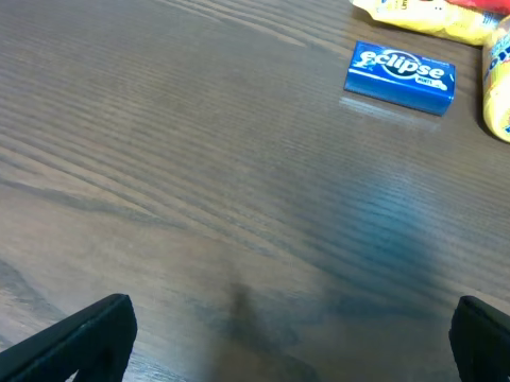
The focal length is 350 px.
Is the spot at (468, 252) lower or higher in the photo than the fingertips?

Higher.

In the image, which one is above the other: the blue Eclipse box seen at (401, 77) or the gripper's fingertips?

The blue Eclipse box seen at (401, 77).

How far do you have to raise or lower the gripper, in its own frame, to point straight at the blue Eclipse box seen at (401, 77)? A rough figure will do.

Up by 0.04 metres.

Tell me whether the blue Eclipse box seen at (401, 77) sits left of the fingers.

No.

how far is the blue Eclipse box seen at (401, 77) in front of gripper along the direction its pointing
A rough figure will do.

Roughly 0.18 metres.

